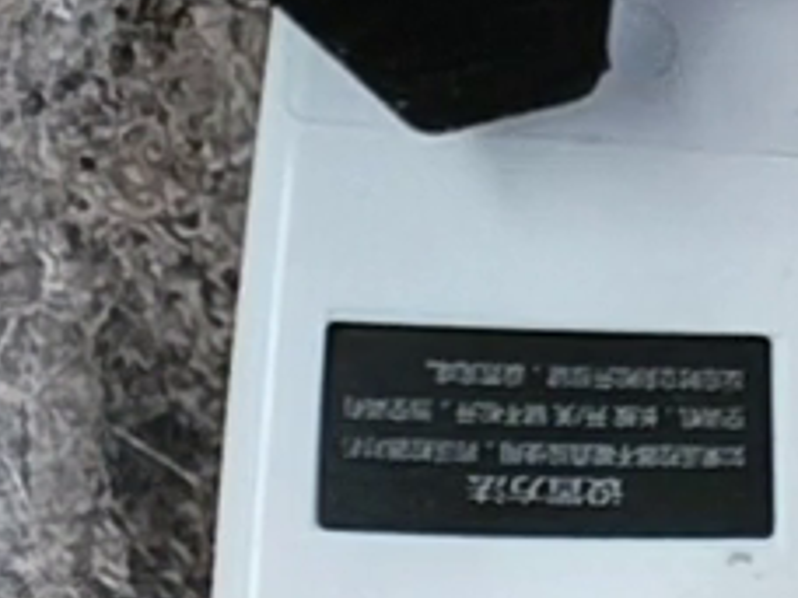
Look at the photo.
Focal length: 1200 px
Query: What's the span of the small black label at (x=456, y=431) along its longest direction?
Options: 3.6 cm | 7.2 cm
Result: 3.6 cm
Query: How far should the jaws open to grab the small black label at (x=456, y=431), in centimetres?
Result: 1.6 cm
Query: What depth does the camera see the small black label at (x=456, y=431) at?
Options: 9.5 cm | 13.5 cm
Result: 9.5 cm
